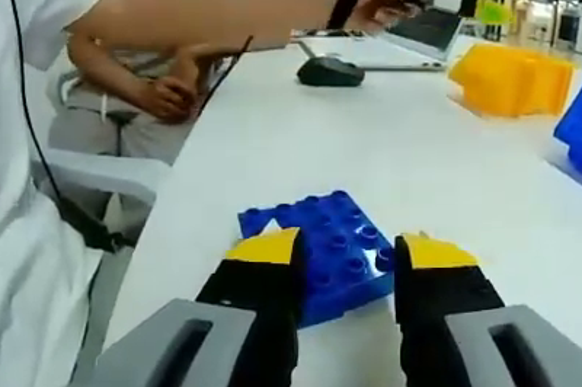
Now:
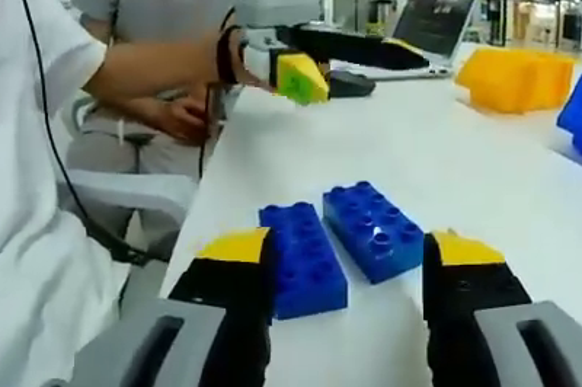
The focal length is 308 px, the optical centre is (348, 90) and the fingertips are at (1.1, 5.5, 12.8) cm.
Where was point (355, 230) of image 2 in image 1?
[325, 250]
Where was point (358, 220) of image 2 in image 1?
[329, 239]
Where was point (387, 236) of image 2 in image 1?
[361, 262]
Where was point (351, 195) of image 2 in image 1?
[325, 207]
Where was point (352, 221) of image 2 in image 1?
[323, 239]
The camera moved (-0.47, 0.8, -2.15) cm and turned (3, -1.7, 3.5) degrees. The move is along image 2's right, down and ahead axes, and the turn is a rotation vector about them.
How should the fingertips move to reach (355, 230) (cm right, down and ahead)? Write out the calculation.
In image 1: (325, 250)
Lens distortion: too large to triangulate
Depth: about 14.4 cm
Right of the camera: about 0.4 cm
Down from the camera: about 7.1 cm
From the fingertips = (right, down, depth) - fingertips = (0.4, 7.1, 14.4) - (1.1, 5.5, 12.8) = (-0.7, 1.6, 1.6) cm
Between the fingers? no
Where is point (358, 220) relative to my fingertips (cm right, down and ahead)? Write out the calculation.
In image 1: (329, 239)
Lens distortion: large, but it has little effect on this depth
With the camera's turn undone = (329, 239) rotated by (-3, 1.7, -3.5) degrees = (348, 260)
Shift in y = 260 - 220 = 40 px
Pixels from centre = 260 - 90 = 170 px
Depth = (focal length * move down - pixels from centre * move ahead) / shift = (308 * 0.8 - 170 * (-2.15)) / 40 = (246.4 - (-365.5)) / 40 = 611.9 / 40 = 15.3 cm
Right of the camera: about 0.6 cm
Down from the camera: about 6.9 cm
From the fingertips = (right, down, depth) - fingertips = (0.6, 6.9, 15.3) - (1.1, 5.5, 12.8) = (-0.5, 1.4, 2.5) cm
Between the fingers? no
